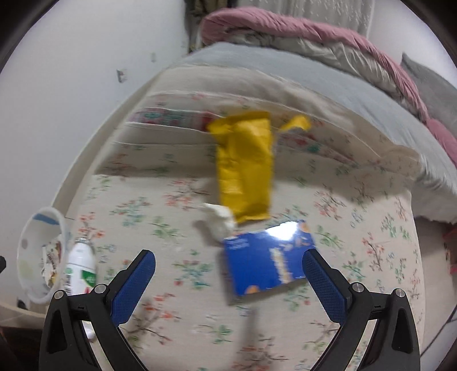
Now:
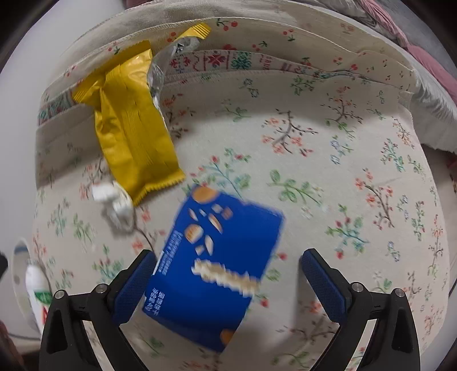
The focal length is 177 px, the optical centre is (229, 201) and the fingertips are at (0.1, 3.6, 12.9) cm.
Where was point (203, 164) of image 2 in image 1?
[281, 212]
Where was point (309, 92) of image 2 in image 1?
[345, 175]
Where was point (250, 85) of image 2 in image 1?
[312, 164]
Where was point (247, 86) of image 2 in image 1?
[310, 164]
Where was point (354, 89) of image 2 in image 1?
[374, 176]
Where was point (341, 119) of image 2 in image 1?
[360, 198]
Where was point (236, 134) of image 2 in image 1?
[300, 197]
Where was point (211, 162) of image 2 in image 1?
[285, 212]
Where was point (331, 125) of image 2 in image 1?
[354, 202]
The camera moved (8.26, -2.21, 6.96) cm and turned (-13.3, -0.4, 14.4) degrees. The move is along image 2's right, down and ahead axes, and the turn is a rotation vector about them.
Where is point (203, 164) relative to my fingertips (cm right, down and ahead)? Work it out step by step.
Match in image 1: (281, 212)
Lens distortion: small
Corrected for the turn = (281, 212) rotated by (13.3, 0.4, -14.4) degrees = (279, 157)
Parallax in x = 279 − 203 = 76 px
Pixels from centre = 279 − 229 = 50 px
Depth = (focal length × move right − pixels from centre × move ahead) ÷ parallax = (177 × 8.26 − 50 × 6.96) ÷ 76 = (1462.02 − 348) ÷ 76 = 1114.02 ÷ 76 = 14.7 cm
Right of the camera = (x − centre x) × depth ÷ focal length = (203 − 229) × 14.7 ÷ 177 = -2.2 cm
Down from the camera = (y − centre y) × depth ÷ focal length = (164 − 201) × 14.7 ÷ 177 = -3.1 cm
From the fingertips = (right, down, depth) − fingertips = (-2.2, -3.1, 14.7) − (0.1, 3.6, 12.9) = (-2.3, -6.7, 1.8) cm
Between the fingers? no
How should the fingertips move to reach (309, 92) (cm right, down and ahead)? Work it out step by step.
Match in image 1: (345, 175)
Lens distortion: too large to triangulate
Depth ≈ 15.9 cm
Right of the camera ≈ 9.2 cm
Down from the camera ≈ -12.6 cm
From the fingertips = (right, down, depth) − fingertips = (9.2, -12.6, 15.9) − (0.1, 3.6, 12.9) = (9.1, -16.2, 3.0) cm
Between the fingers? no
